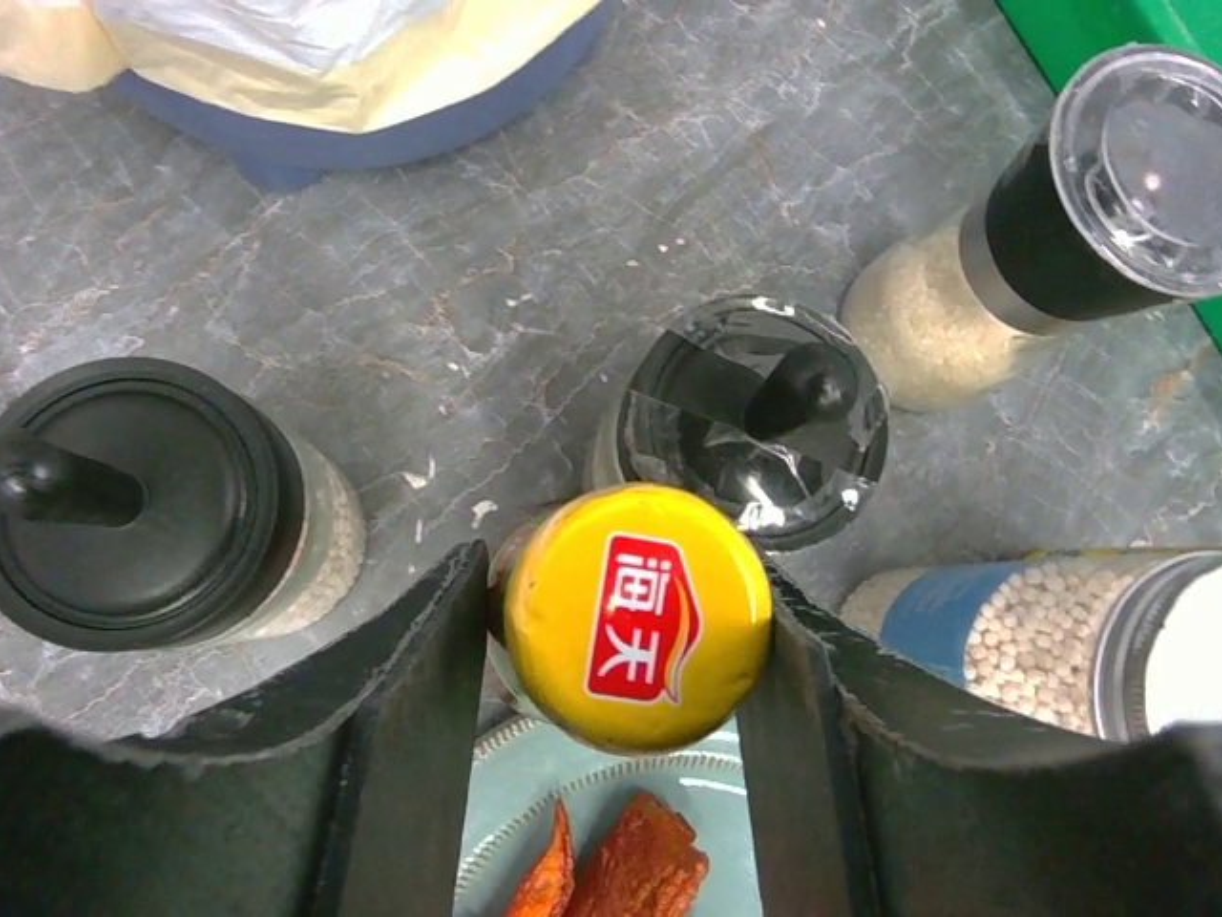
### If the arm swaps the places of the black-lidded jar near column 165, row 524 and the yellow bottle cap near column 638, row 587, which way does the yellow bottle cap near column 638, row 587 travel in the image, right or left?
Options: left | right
left

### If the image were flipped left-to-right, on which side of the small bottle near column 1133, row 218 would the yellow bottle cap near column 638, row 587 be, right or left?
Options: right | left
right

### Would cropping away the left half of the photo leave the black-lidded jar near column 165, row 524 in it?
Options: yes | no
no

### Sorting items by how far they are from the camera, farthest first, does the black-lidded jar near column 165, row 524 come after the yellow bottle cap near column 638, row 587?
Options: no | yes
no

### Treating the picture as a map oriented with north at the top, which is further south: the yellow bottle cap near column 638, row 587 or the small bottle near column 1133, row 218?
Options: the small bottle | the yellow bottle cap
the yellow bottle cap

